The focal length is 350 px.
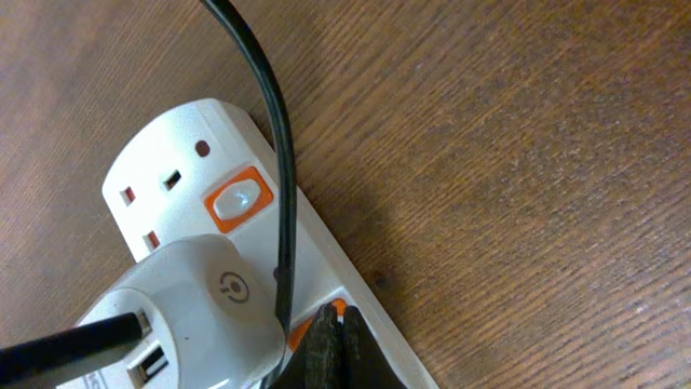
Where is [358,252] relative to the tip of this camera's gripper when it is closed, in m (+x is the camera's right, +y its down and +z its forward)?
(0.006, -0.013, 0.037)

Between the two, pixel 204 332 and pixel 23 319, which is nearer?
pixel 204 332

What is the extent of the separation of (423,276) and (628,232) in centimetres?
6.2

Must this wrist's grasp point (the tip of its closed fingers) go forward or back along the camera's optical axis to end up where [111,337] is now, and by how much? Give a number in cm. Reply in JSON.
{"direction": "back", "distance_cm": 1.7}

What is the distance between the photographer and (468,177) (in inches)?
4.66

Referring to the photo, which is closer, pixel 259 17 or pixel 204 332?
pixel 204 332

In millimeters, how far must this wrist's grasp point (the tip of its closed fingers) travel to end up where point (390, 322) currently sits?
32

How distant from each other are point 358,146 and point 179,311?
8.2cm

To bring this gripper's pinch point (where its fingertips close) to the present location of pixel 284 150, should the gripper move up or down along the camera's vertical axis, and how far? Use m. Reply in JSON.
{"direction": "up", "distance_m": 0.047}

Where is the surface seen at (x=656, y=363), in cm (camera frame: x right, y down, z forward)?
(8.8, 4.8, 9.8)

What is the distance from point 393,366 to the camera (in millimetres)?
103

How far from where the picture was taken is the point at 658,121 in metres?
0.100

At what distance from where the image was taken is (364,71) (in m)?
0.134

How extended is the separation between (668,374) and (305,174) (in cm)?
12.8

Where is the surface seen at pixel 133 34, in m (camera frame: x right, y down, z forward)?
(-0.112, -0.085, 0.186)

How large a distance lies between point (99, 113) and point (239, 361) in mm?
177

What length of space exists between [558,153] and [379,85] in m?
0.065

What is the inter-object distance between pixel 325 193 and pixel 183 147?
5.7 centimetres

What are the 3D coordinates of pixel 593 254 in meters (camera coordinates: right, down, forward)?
(0.075, 0.018, 0.104)

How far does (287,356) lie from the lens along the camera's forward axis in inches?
4.18

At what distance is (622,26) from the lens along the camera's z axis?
10.5 centimetres

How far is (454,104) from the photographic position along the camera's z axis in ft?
0.398

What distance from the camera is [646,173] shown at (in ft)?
0.331

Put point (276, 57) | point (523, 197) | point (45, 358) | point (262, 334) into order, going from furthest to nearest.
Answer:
point (276, 57) → point (523, 197) → point (262, 334) → point (45, 358)

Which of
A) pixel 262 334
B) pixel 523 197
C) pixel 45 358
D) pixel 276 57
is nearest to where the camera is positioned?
pixel 45 358

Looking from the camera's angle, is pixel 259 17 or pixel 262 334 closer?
pixel 262 334

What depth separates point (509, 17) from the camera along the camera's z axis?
0.383ft
